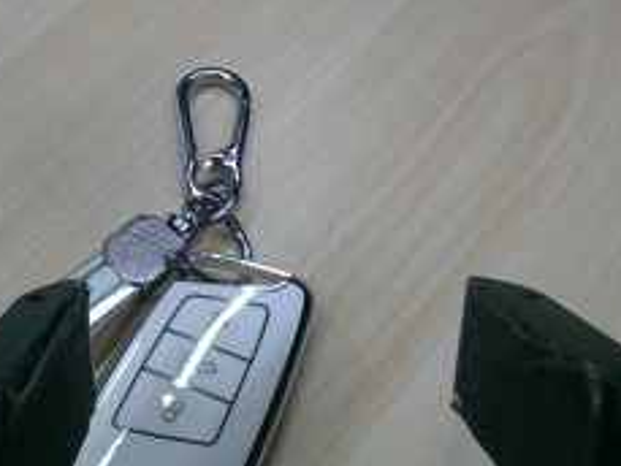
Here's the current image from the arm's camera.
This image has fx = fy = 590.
### How much distance separates the camera from the silver carabiner at x=212, y=180? Give it in mm. Leave out the unit.
164

### What's the actual width across the silver carabiner at x=212, y=180? Give it in mm. Leave out the unit.
17

### Work out how far the key fob is from the camera's viewpoint. Give it in mm. Leave out the unit.
132

